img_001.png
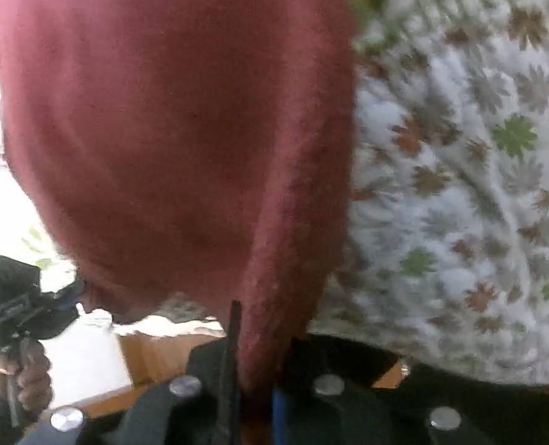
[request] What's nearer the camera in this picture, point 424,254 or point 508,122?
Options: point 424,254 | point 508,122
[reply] point 508,122
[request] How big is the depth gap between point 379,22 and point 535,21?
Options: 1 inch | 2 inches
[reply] 1 inch
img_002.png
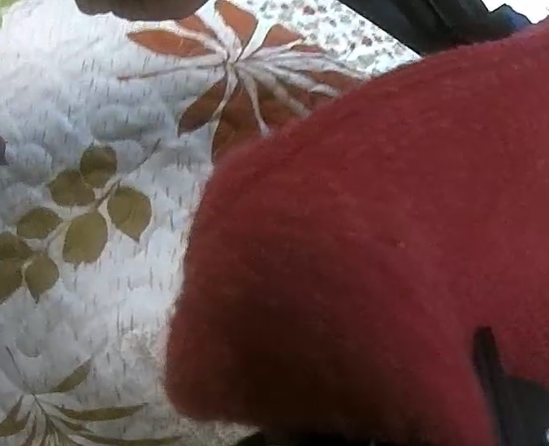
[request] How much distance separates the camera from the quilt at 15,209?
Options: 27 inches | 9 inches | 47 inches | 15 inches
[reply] 9 inches
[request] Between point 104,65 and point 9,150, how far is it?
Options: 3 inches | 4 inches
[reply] 3 inches
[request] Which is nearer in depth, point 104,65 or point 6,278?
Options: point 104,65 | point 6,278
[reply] point 6,278
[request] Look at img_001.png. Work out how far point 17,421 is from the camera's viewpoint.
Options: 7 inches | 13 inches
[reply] 13 inches
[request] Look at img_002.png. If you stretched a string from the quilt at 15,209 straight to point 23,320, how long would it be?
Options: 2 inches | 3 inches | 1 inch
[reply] 2 inches
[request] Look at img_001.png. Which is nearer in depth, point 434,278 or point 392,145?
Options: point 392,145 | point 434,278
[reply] point 392,145
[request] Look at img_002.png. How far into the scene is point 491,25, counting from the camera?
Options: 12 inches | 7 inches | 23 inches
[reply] 7 inches
